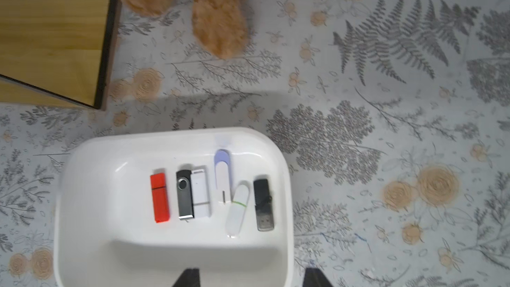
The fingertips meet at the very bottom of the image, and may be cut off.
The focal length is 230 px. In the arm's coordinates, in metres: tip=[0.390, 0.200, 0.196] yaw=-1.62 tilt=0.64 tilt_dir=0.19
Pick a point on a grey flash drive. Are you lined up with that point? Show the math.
Grey flash drive: at (183, 176)
Going straight down, the gripper lands at: (279, 221)
Gap right in the picture: about -0.115 m
Gap up in the picture: about 0.047 m
Picture right, in the arm's axes = (cos(yaw), sin(yaw)) = (cos(-1.62), sin(-1.62)) = (-0.049, -0.999)
Picture up, in the arm's axes = (-sin(yaw), cos(yaw)) = (0.999, -0.049)
Move = gap right * picture right + gap up * picture up = -0.115 * (-0.049, -0.999) + 0.047 * (0.999, -0.049) = (0.053, 0.113) m
Target = tip + move = (0.390, 0.200) + (0.053, 0.113) = (0.443, 0.313) m
Distance to move = sqrt(0.053^2 + 0.113^2) = 0.125 m
Lined up (within 0.02 m)? 0.125 >= 0.02, so no
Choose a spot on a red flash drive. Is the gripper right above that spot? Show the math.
Red flash drive: at (157, 180)
Going straight down, the gripper lands at: (279, 221)
Gap right in the picture: about -0.150 m
Gap up in the picture: about 0.043 m
Picture right, in the arm's axes = (cos(yaw), sin(yaw)) = (cos(-1.62), sin(-1.62)) = (-0.049, -0.999)
Picture up, in the arm's axes = (-sin(yaw), cos(yaw)) = (0.999, -0.049)
Move = gap right * picture right + gap up * picture up = -0.150 * (-0.049, -0.999) + 0.043 * (0.999, -0.049) = (0.050, 0.148) m
Target = tip + move = (0.390, 0.200) + (0.050, 0.148) = (0.440, 0.348) m
Distance to move = sqrt(0.050^2 + 0.148^2) = 0.156 m
Lined up (within 0.02 m)? 0.156 >= 0.02, so no
